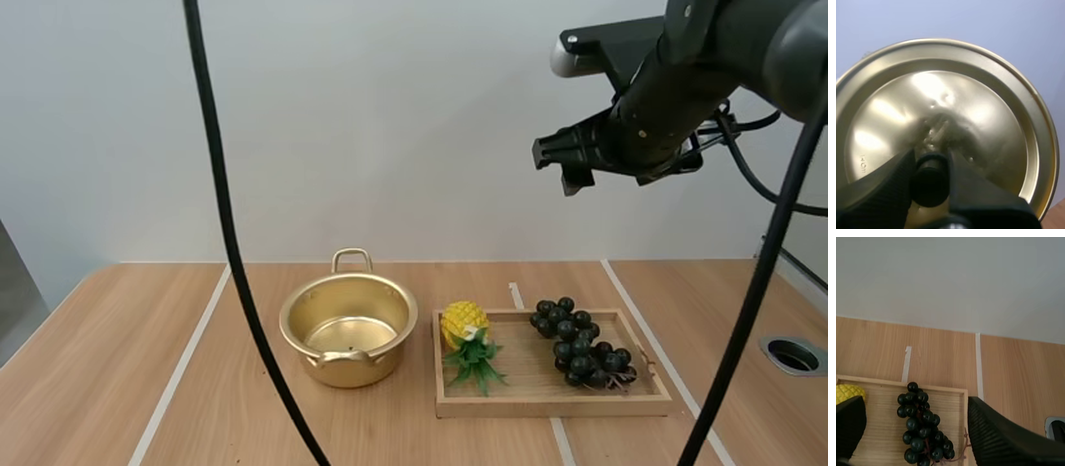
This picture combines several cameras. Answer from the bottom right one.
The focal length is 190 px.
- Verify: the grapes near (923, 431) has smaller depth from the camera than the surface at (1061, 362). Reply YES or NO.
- YES
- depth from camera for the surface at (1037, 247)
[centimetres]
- That's 27.3 centimetres.
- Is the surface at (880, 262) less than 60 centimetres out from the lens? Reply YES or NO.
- YES
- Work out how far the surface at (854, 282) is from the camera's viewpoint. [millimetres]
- That's 329 millimetres.
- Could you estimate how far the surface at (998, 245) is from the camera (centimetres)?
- I'd estimate 26.9 centimetres.
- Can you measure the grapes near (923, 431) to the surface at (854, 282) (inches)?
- I get 11.5 inches.
